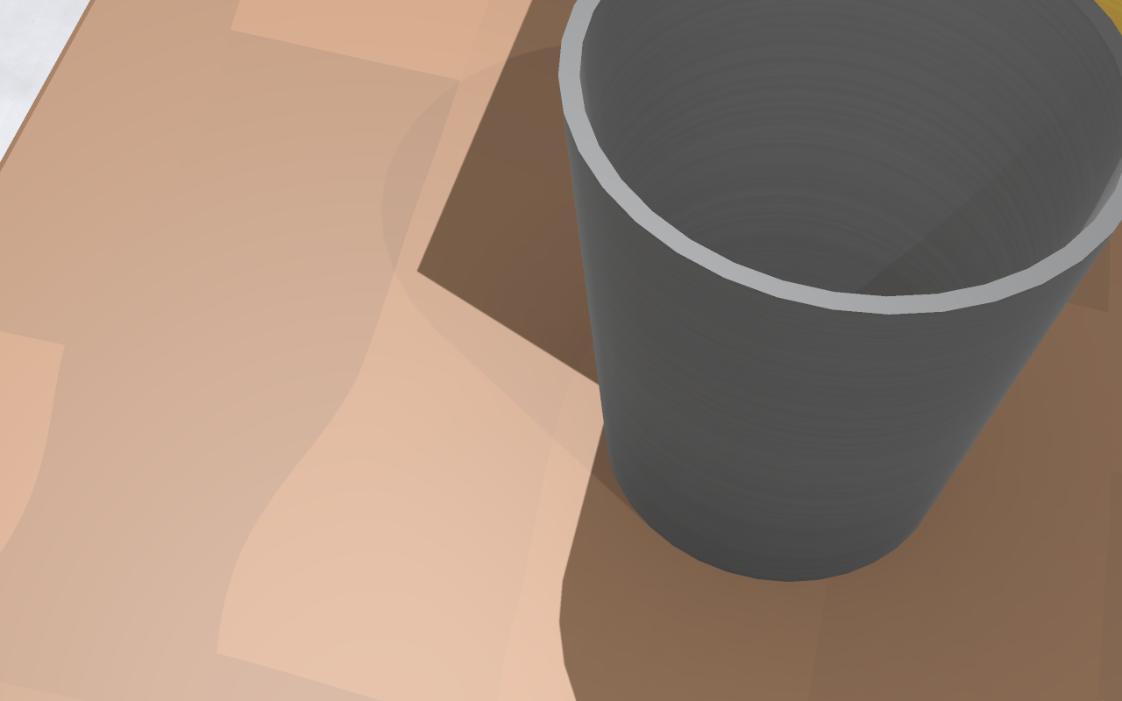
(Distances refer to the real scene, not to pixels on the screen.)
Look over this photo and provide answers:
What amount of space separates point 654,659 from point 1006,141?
3.90 inches

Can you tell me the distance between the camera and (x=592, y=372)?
37.0 centimetres

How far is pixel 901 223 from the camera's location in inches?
13.99

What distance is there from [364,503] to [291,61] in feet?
0.346

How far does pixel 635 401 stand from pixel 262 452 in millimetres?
72

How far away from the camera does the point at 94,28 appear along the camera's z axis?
0.417 meters

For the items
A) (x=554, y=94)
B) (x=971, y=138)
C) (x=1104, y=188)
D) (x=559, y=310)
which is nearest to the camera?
(x=1104, y=188)

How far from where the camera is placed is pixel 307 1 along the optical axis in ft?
1.393

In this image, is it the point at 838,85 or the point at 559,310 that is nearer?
the point at 838,85

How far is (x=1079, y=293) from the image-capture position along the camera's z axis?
0.388 meters

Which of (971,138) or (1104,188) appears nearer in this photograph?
(1104,188)

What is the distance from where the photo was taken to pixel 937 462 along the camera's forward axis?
0.319m

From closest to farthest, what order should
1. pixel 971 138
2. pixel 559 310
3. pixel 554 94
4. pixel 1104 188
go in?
pixel 1104 188 < pixel 971 138 < pixel 559 310 < pixel 554 94

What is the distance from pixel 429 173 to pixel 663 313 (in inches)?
4.62

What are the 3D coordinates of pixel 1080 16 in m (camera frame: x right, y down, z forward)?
(0.076, -0.049, 0.308)

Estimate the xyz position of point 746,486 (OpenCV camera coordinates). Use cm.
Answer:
(2.8, 2.1, 31.9)

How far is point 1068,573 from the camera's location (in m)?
0.350

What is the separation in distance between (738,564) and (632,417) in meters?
0.035

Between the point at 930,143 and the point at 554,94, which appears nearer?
the point at 930,143

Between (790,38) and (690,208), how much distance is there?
0.115 feet

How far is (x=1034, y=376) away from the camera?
0.375 metres

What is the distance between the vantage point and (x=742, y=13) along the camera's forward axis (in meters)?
0.331

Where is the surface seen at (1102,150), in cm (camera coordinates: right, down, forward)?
(7.8, -2.9, 30.3)
